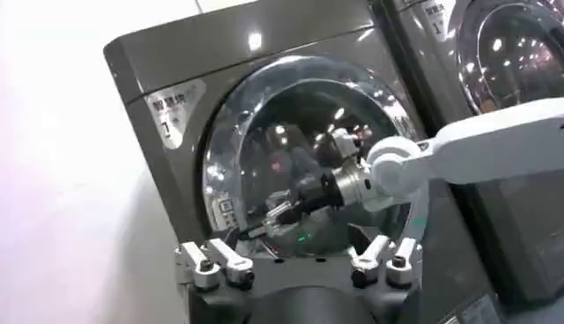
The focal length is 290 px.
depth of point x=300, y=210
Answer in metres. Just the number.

0.475

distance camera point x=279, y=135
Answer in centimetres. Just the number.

65.4

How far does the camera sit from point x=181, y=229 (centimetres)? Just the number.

59.4

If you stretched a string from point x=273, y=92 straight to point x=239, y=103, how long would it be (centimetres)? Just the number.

8.1

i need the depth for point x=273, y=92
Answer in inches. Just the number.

25.1

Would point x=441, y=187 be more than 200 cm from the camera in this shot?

No

